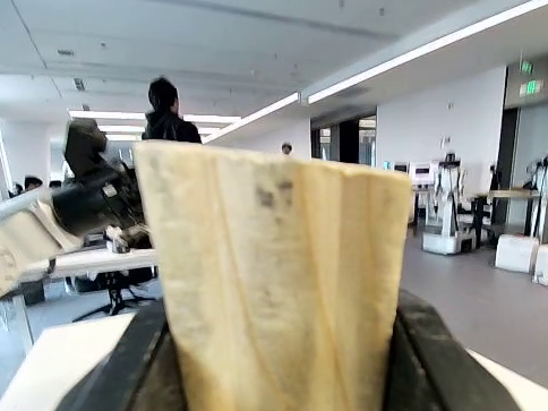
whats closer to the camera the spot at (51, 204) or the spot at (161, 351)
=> the spot at (161, 351)
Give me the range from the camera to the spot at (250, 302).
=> 2.4 inches
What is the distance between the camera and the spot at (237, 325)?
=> 2.4 inches
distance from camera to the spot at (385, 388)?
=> 2.5 inches
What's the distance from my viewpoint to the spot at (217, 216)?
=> 2.4 inches
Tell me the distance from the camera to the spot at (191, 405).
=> 2.6 inches
